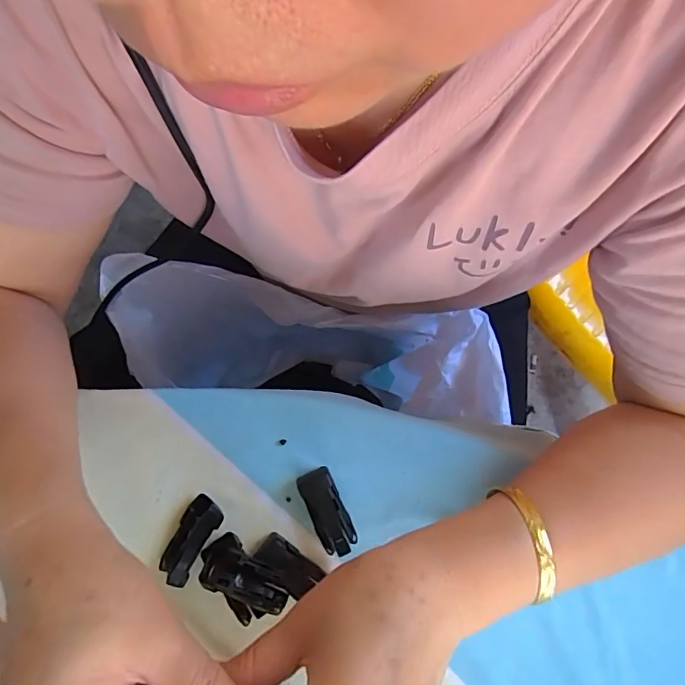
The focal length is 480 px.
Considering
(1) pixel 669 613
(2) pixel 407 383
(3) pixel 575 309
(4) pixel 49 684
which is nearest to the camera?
(4) pixel 49 684

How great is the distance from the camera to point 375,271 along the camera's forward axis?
0.296m

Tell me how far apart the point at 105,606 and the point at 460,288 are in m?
0.245

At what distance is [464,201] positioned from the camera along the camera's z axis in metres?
0.228

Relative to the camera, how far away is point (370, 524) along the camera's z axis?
0.921ft

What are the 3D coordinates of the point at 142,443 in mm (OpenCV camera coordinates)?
(-122, 61, 295)

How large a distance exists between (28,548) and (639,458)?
280mm

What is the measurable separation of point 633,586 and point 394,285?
0.223 m

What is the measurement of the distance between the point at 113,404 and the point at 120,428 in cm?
1.6

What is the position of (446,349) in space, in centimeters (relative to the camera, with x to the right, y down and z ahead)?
(9.5, 0.6, 44.1)

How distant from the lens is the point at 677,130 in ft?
0.575

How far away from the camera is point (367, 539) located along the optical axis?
0.277 m

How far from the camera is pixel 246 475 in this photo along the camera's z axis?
0.958ft

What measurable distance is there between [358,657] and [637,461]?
16.7 centimetres

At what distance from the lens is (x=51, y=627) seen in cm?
17.0

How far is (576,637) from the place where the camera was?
0.889 ft

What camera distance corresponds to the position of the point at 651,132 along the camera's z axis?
0.179 m

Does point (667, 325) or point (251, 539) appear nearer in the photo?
point (667, 325)

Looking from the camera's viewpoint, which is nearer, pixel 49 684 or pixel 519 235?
pixel 49 684

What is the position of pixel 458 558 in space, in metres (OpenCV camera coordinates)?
(0.052, 0.096, 0.215)

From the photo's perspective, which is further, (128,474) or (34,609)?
(128,474)

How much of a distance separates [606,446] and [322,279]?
201 millimetres

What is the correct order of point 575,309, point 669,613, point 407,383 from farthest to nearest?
point 575,309 → point 407,383 → point 669,613
